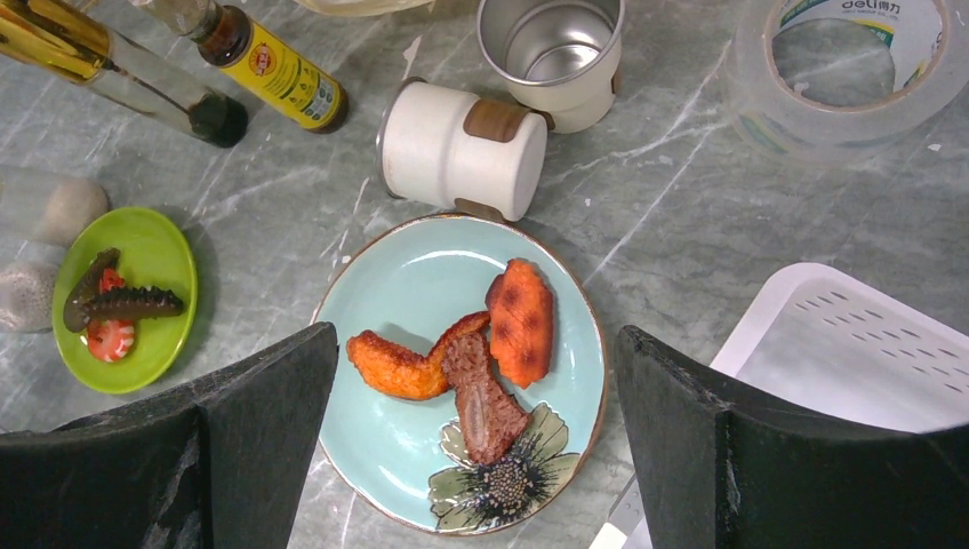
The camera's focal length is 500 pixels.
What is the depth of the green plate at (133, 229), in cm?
41.0
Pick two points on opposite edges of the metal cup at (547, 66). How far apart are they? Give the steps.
Real size ≈ 7.1 cm
Edge pixels: (493, 66), (617, 66)
Size in pixels = 617 − 493 = 124 px
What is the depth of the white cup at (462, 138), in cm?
29.3
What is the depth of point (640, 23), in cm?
32.7
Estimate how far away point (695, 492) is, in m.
0.088
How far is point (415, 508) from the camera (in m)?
0.311
